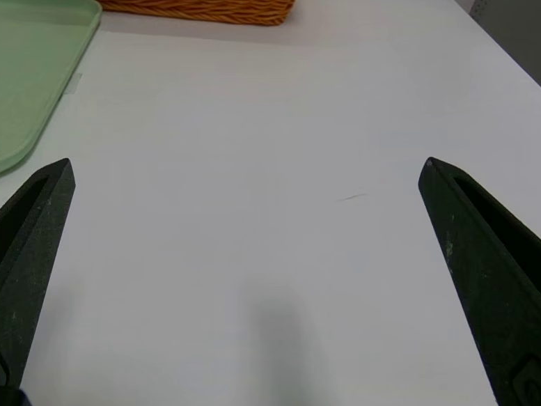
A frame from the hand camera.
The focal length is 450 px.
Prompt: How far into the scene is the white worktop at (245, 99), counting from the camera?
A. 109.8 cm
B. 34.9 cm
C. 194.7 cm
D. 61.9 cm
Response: B

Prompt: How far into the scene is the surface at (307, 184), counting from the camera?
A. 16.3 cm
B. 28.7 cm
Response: B

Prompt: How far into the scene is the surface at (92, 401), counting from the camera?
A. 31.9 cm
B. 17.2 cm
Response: B

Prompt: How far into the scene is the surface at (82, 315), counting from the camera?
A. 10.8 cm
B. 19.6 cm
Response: B

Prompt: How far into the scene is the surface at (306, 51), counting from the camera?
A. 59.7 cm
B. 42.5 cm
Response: B

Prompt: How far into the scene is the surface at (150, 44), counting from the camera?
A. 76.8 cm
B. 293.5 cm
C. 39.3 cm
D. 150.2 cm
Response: C

